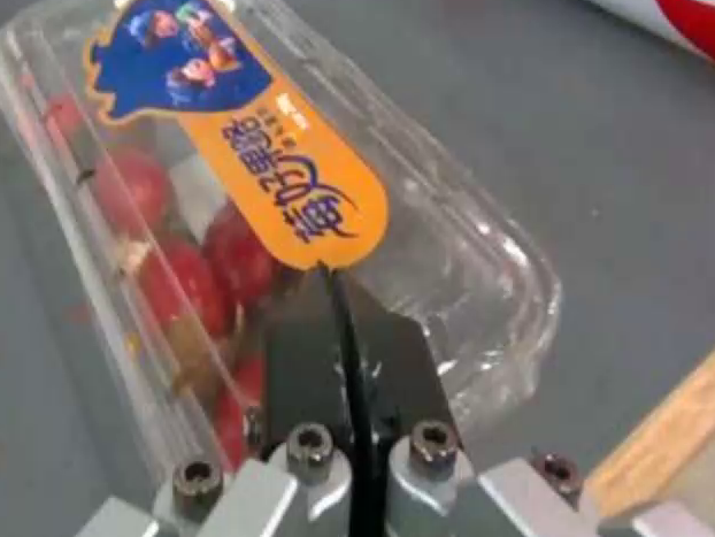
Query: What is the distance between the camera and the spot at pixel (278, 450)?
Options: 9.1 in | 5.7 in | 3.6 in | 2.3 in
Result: 3.6 in
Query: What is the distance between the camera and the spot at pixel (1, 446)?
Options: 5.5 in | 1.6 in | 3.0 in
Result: 5.5 in
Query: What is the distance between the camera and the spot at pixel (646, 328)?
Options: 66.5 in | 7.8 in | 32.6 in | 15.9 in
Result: 7.8 in
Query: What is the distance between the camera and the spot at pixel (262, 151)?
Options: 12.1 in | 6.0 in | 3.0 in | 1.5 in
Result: 6.0 in
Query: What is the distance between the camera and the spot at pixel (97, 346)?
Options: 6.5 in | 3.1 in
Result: 6.5 in
